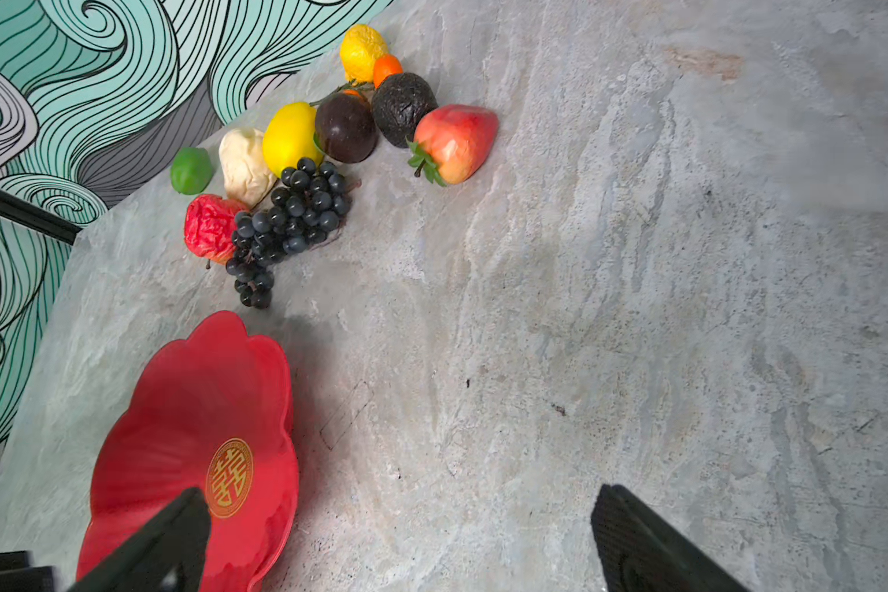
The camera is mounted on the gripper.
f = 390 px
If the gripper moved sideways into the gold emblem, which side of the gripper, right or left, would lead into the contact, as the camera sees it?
Left
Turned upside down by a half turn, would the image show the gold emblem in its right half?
Yes
